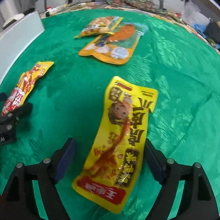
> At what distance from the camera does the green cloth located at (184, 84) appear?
It's roughly 14.6 centimetres from the lens.
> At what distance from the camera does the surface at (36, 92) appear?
It's roughly 13.9 centimetres from the lens.
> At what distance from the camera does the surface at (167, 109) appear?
It's roughly 12.8 centimetres from the lens.
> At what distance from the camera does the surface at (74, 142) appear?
It's roughly 10.5 centimetres from the lens.
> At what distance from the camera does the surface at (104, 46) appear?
It's roughly 16.6 centimetres from the lens.
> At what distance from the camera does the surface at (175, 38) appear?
It's roughly 21.4 centimetres from the lens.
